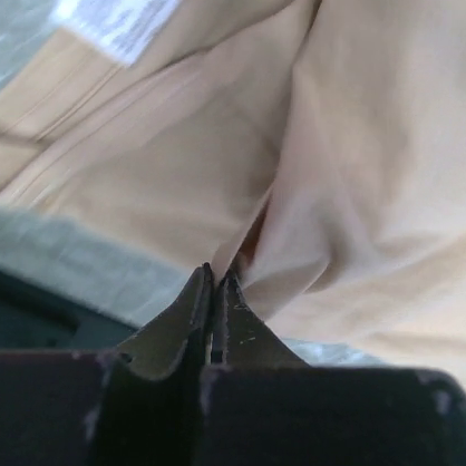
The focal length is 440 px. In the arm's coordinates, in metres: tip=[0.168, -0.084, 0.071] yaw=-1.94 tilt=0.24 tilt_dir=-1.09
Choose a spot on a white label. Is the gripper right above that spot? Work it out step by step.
White label: pixel (117, 3)
Where the gripper would land: (201, 172)
Error right in the image: about -0.024 m
Error up in the image: about 0.074 m
Image right, in the arm's axes = (cos(yaw), sin(yaw)) = (cos(-1.94), sin(-1.94)) = (-0.361, -0.933)
Image up, in the arm's axes = (-sin(yaw), cos(yaw)) = (0.933, -0.361)
Move = error right * image right + error up * image up = -0.024 * (-0.361, -0.933) + 0.074 * (0.933, -0.361) = (0.078, -0.004) m
Goal = tip + move = (0.168, -0.084) + (0.078, -0.004) = (0.246, -0.088) m
Length of the move = sqrt(0.078^2 + (-0.004)^2) = 0.078 m
Lined up (within 0.02 m)? 0.078 >= 0.02, so no
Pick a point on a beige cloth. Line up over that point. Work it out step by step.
Beige cloth: pixel (379, 118)
Where the gripper would land: (201, 172)
Error right in the image: about 0.071 m
Error up in the image: about 0.032 m
Image right, in the arm's axes = (cos(yaw), sin(yaw)) = (cos(-1.94), sin(-1.94)) = (-0.361, -0.933)
Image up, in the arm's axes = (-sin(yaw), cos(yaw)) = (0.933, -0.361)
Move = error right * image right + error up * image up = 0.071 * (-0.361, -0.933) + 0.032 * (0.933, -0.361) = (0.004, -0.078) m
Goal = tip + move = (0.168, -0.084) + (0.004, -0.078) = (0.172, -0.162) m
Length of the move = sqrt(0.004^2 + (-0.078)^2) = 0.078 m
Lined up to begin with (within 0.02 m)? 0.078 >= 0.02, so no
